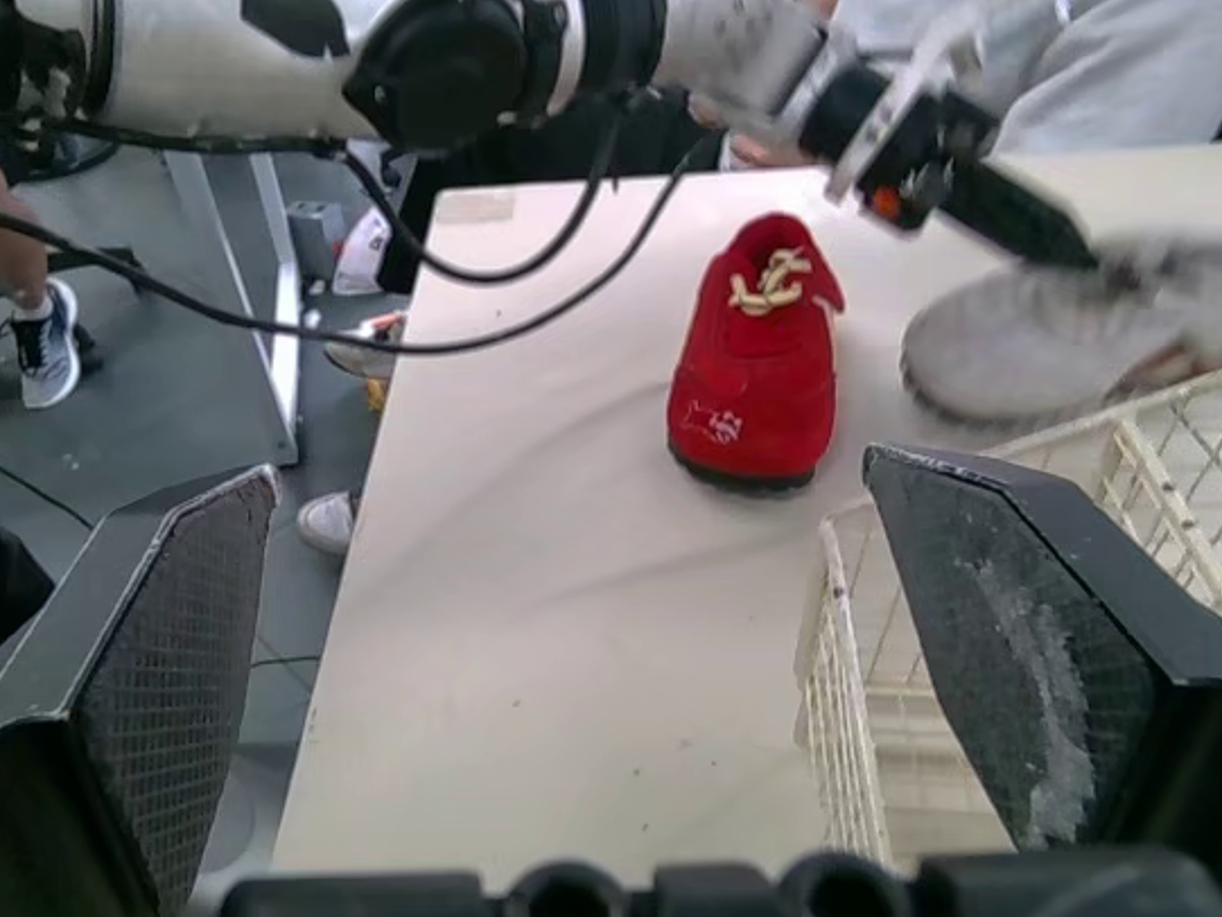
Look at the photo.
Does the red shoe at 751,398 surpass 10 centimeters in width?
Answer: nope
